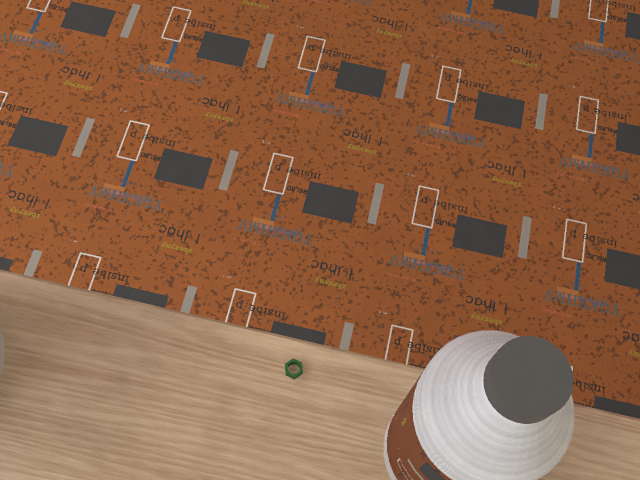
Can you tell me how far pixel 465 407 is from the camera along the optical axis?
319 mm

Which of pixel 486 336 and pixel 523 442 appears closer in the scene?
pixel 523 442

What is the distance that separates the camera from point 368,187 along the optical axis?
4.390ft

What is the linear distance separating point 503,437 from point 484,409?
0.013m

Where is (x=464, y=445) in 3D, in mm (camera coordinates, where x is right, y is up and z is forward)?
(57, -82, 323)

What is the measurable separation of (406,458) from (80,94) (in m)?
1.142

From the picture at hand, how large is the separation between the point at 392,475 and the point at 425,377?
0.111 metres

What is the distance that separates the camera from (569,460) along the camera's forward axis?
0.451 meters

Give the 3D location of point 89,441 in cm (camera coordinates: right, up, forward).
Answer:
(-12.4, -10.9, 44.0)

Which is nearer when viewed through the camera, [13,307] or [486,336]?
[486,336]

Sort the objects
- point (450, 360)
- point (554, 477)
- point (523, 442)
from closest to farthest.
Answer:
point (523, 442)
point (450, 360)
point (554, 477)

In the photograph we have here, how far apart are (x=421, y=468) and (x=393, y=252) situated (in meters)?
0.931

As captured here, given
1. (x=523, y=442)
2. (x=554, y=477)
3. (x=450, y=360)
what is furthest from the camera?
(x=554, y=477)

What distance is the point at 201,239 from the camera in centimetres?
128.4

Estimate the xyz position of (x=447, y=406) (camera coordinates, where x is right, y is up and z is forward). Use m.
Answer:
(0.051, -0.067, 0.327)

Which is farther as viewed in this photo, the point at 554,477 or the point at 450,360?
the point at 554,477

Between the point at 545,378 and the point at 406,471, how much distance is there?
0.414 feet

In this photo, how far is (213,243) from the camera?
128.2 centimetres

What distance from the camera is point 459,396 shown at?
12.70 inches

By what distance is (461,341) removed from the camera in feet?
1.142

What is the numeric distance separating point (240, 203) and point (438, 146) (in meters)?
0.349

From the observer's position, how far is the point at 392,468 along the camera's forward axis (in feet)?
1.399

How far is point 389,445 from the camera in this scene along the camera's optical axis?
42.4 centimetres
